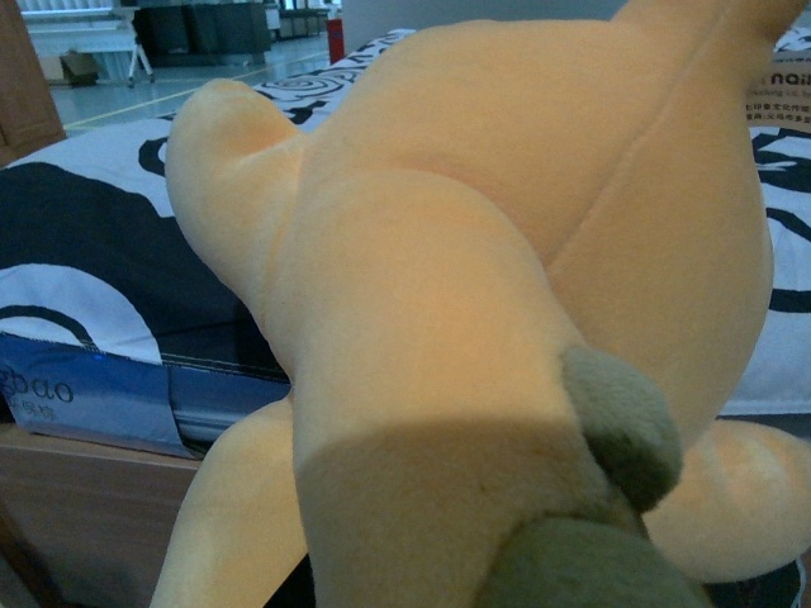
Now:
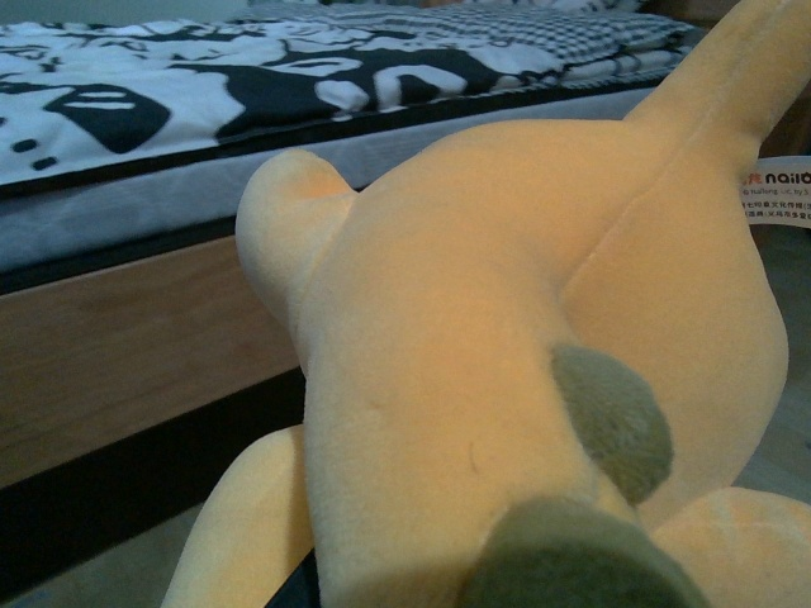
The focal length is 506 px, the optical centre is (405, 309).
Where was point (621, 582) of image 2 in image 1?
on the gripper
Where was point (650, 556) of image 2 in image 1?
on the gripper
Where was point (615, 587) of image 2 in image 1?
on the gripper
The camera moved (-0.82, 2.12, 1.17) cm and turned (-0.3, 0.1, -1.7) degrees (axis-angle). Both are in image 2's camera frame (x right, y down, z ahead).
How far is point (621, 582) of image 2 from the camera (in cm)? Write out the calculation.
In image 1: it moves with the camera, so can't triangulate
Estimated depth ≈ 6.4 cm
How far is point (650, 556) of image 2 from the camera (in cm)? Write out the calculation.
In image 1: it moves with the camera, so can't triangulate
Estimated depth ≈ 6.8 cm
